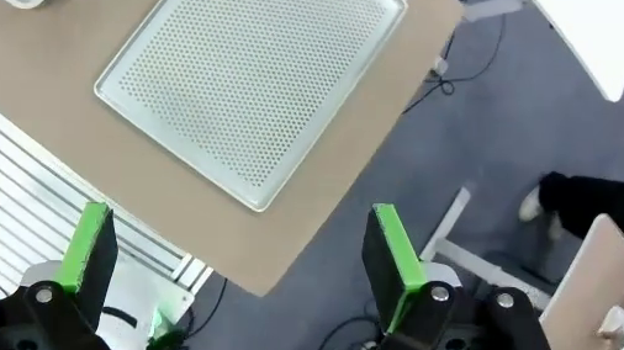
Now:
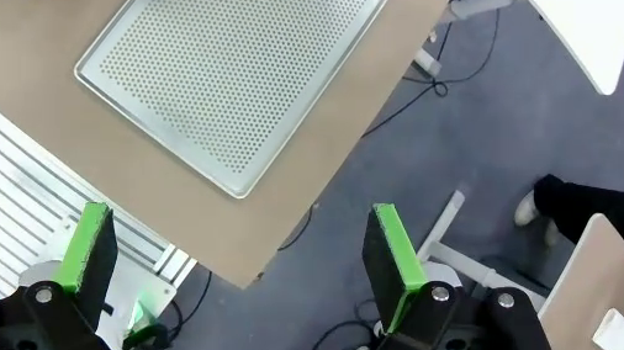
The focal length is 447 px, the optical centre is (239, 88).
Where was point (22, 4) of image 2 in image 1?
[38, 20]
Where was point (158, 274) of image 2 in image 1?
[176, 281]
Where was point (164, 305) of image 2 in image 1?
[182, 311]
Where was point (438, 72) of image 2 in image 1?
[445, 71]
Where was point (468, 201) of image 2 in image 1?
[474, 198]
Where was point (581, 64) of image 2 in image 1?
[589, 71]
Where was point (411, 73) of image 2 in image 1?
hidden
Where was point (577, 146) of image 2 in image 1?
[581, 143]
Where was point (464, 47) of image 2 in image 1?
[471, 46]
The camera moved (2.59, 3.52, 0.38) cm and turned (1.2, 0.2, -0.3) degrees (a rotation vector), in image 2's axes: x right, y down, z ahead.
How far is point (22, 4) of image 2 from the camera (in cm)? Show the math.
In image 1: (38, 20)
Lens distortion: too large to triangulate
Depth by eye ≈ 60.0 cm
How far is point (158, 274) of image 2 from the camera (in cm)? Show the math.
In image 1: (176, 281)
Lens distortion: too large to triangulate
Depth by eye ≈ 75.3 cm
